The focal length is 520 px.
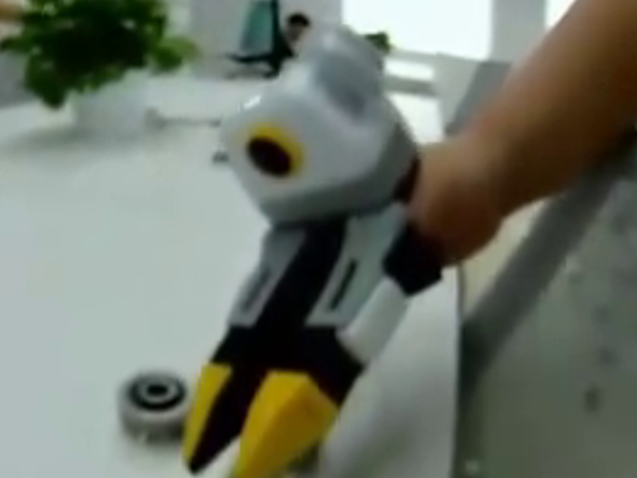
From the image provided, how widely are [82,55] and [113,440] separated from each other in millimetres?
746

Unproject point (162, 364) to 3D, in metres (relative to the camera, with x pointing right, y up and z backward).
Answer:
(-0.095, -0.078, -0.306)

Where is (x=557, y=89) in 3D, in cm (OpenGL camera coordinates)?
(15.2, 9.0, -28.8)

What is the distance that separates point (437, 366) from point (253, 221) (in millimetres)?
277

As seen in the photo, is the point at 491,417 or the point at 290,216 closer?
the point at 290,216

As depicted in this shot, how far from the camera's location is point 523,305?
0.370 m

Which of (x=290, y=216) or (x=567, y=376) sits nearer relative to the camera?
(x=290, y=216)

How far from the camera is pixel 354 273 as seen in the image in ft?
0.713

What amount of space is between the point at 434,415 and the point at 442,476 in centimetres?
5.0

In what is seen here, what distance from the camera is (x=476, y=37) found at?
4825mm

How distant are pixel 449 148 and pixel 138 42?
0.704 metres

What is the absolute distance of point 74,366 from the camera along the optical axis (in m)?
0.288

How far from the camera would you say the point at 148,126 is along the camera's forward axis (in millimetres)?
1017

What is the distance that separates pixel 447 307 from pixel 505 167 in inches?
6.69

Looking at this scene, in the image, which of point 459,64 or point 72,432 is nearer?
point 72,432

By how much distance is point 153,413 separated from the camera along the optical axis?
241 millimetres

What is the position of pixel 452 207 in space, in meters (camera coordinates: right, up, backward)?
(0.069, 0.016, -0.262)

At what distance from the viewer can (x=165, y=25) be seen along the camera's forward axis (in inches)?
33.45

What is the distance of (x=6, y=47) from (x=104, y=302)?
0.651 meters

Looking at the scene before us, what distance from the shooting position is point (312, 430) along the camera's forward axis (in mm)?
190

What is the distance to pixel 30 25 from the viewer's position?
0.758 meters

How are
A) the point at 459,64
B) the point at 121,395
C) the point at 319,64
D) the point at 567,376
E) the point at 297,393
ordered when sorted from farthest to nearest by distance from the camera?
the point at 459,64 > the point at 567,376 > the point at 121,395 > the point at 319,64 > the point at 297,393

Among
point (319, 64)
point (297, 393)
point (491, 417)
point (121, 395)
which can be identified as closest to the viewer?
point (297, 393)
